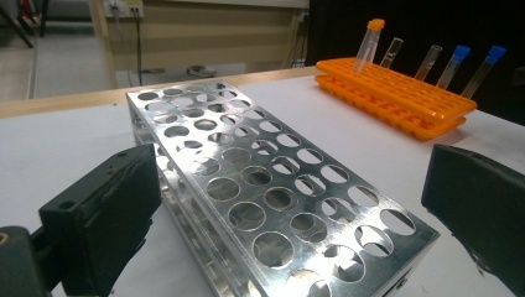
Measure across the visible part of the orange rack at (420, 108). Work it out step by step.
Actual size: about 22.2 cm
Edges: (326, 74), (458, 124)
Size in pixels = sqrt((458 - 326)^2 + (124 - 74)^2) = 141 px
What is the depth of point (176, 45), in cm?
150.8
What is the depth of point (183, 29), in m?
1.480
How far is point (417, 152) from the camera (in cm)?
36.0
